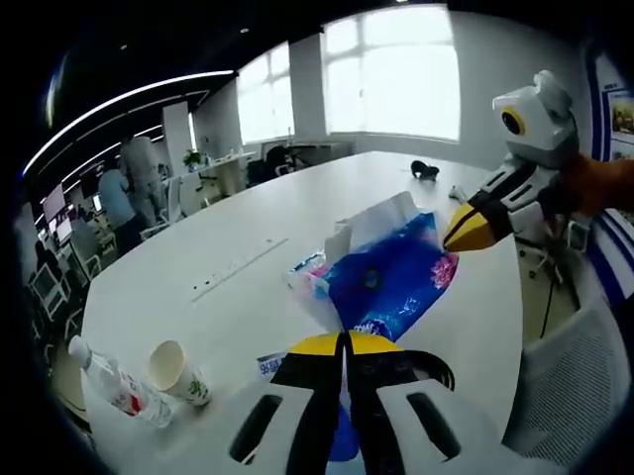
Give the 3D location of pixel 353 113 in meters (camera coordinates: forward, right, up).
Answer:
(2.279, 0.197, 1.649)

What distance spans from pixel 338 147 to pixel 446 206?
1923mm

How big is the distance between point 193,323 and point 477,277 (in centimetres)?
56.8

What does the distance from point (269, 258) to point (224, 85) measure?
533.0cm

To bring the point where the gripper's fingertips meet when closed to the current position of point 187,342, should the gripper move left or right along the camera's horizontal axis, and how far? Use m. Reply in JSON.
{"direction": "left", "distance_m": 0.259}

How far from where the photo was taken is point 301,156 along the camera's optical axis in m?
2.581

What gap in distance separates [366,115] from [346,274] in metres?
2.614

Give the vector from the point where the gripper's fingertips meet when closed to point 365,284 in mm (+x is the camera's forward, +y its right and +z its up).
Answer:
(23, 22, 21)

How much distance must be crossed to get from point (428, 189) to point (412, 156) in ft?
2.939

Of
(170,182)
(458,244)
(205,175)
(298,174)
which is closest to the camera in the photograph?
(458,244)

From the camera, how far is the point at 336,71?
2.070 m

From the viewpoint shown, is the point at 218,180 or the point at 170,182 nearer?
the point at 170,182

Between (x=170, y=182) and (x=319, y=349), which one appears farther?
(x=170, y=182)

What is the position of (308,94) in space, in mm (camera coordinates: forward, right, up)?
(2406, -411, 2117)

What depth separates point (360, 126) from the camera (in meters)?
2.321

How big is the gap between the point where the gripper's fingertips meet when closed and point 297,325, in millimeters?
210

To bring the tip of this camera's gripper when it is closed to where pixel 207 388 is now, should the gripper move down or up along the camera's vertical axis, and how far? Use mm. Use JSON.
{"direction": "down", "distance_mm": 146}

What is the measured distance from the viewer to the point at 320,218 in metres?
0.629

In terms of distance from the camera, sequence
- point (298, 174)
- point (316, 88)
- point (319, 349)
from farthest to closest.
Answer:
point (316, 88) → point (298, 174) → point (319, 349)

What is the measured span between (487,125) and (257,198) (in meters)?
2.104

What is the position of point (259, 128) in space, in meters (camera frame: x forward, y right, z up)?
(3.327, -1.482, 2.183)

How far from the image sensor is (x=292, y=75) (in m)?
2.363

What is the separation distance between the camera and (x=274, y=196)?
2.788ft

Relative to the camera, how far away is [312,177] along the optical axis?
3.520 ft

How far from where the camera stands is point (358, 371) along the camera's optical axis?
69 mm

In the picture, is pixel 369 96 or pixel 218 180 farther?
pixel 218 180

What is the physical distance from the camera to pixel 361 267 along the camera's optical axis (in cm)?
14.8
